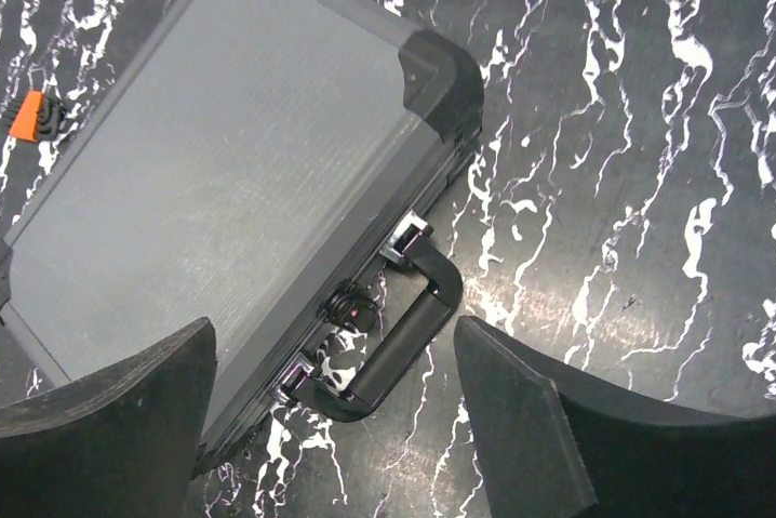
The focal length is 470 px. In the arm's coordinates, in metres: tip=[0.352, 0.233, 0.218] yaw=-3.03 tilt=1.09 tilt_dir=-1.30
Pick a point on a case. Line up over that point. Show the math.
Case: pixel (272, 145)
Going straight down, the gripper lands at: (413, 341)
Offset right in the image ≈ -0.067 m
Offset up in the image ≈ 0.113 m
Image right, in the arm's axes = (cos(yaw), sin(yaw)) = (cos(-3.03), sin(-3.03)) = (-0.994, -0.111)
Image up, in the arm's axes = (-sin(yaw), cos(yaw)) = (0.111, -0.994)
Move = offset right × image right + offset up × image up = -0.067 × (-0.994, -0.111) + 0.113 × (0.111, -0.994) = (0.079, -0.105) m
Goal = tip + move = (0.352, 0.233) + (0.079, -0.105) = (0.431, 0.128) m
Length of the move = √(0.079² + (-0.105)²) = 0.131 m
Lined up already (within 0.02 m)? 0.131 ≥ 0.02, so no
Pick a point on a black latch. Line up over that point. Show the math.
Black latch: pixel (352, 310)
Going straight down, the gripper lands at: (413, 341)
Offset right in the image ≈ -0.036 m
Offset up in the image ≈ 0.020 m
Image right, in the arm's axes = (cos(yaw), sin(yaw)) = (cos(-3.03), sin(-3.03)) = (-0.994, -0.111)
Image up, in the arm's axes = (-sin(yaw), cos(yaw)) = (0.111, -0.994)
Move = offset right × image right + offset up × image up = -0.036 × (-0.994, -0.111) + 0.020 × (0.111, -0.994) = (0.038, -0.016) m
Goal = tip + move = (0.352, 0.233) + (0.038, -0.016) = (0.390, 0.217) m
Length of the move = √(0.038² + (-0.016)²) = 0.041 m
Lined up already (within 0.02 m)? 0.041 ≥ 0.02, so no
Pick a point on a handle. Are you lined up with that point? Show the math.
Handle: pixel (349, 406)
Going straight down, the gripper lands at: (413, 341)
Offset right in the image ≈ -0.045 m
Offset up in the image ≈ -0.043 m
Image right, in the arm's axes = (cos(yaw), sin(yaw)) = (cos(-3.03), sin(-3.03)) = (-0.994, -0.111)
Image up, in the arm's axes = (-sin(yaw), cos(yaw)) = (0.111, -0.994)
Move = offset right × image right + offset up × image up = -0.045 × (-0.994, -0.111) + (-0.043) × (0.111, -0.994) = (0.040, 0.048) m
Goal = tip + move = (0.352, 0.233) + (0.040, 0.048) = (0.392, 0.281) m
Length of the move = √(0.040² + 0.048²) = 0.062 m
Lined up (within 0.02 m)? 0.062 ≥ 0.02, so no
